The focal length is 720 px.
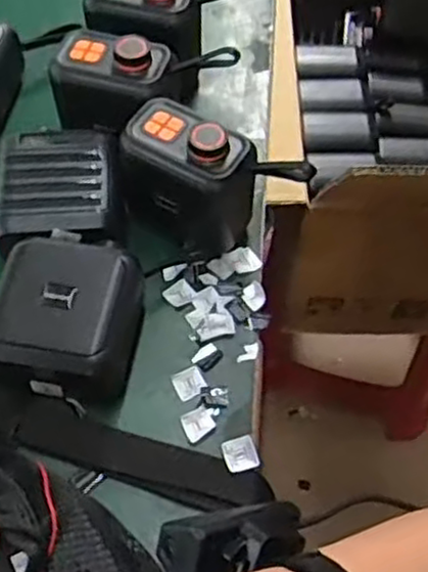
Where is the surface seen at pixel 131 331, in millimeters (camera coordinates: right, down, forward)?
(-54, 29, 474)

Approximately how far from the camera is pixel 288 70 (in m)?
0.711

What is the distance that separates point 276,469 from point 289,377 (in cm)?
17.5

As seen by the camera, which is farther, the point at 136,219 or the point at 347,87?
the point at 347,87

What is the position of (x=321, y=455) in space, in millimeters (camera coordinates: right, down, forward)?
(187, 294, 1262)

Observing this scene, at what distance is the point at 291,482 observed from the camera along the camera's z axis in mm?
1269

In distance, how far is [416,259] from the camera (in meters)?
0.710

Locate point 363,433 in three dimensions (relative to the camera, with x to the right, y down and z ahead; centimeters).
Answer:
(25.5, 25.0, 123.7)

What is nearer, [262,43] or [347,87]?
[262,43]

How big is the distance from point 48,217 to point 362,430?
88.7cm

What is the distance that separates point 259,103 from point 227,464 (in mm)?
312

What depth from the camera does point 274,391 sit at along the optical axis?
4.048 ft

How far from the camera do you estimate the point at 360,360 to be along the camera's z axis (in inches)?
51.73

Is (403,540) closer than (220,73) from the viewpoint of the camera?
Yes

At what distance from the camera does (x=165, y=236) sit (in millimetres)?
536

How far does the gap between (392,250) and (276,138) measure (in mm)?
159

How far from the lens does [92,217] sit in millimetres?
481

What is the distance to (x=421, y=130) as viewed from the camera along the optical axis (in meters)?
0.871

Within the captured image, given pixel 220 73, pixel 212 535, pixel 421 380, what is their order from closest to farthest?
pixel 212 535
pixel 220 73
pixel 421 380

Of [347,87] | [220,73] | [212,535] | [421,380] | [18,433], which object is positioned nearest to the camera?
[212,535]

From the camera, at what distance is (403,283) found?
749 millimetres

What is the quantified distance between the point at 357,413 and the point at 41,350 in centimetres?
88.5

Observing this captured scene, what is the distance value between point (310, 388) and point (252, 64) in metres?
0.699
